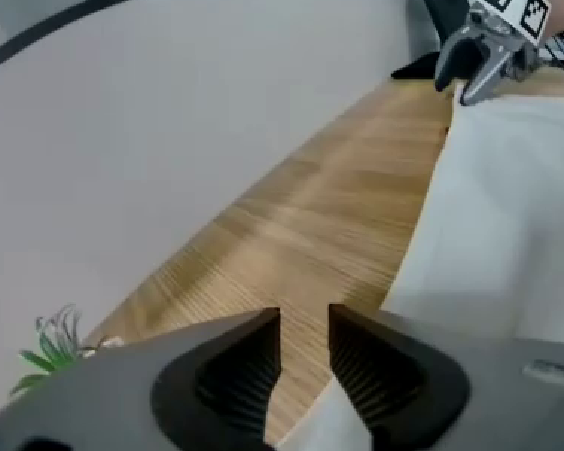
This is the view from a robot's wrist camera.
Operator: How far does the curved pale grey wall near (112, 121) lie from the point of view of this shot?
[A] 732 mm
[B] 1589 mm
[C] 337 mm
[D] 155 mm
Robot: [D] 155 mm
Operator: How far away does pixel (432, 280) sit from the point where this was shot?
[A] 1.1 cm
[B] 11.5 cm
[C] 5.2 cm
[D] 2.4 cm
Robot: [B] 11.5 cm
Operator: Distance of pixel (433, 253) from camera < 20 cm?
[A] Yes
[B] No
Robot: [A] Yes
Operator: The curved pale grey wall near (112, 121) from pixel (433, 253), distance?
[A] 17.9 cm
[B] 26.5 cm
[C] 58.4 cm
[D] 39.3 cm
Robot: [B] 26.5 cm
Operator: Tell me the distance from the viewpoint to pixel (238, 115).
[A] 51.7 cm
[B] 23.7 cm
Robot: [B] 23.7 cm
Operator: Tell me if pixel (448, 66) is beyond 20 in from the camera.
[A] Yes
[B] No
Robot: [B] No
